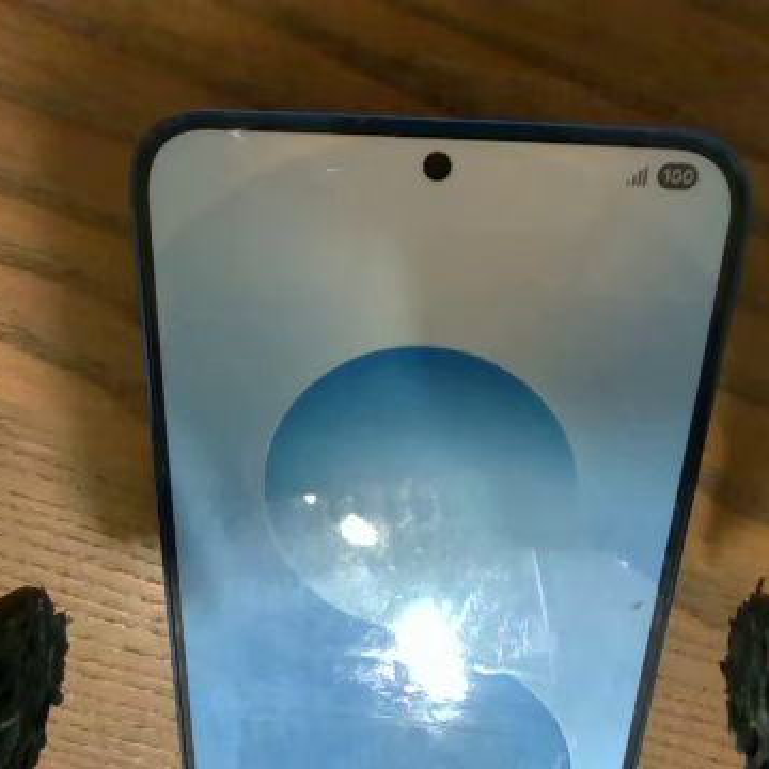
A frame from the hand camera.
gripper advance needed to reach the phone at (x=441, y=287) = 0.015 meters
lateral gap from the gripper to the phone = right: 0.006 meters
Image up/down needed from the tool axis for the phone = up
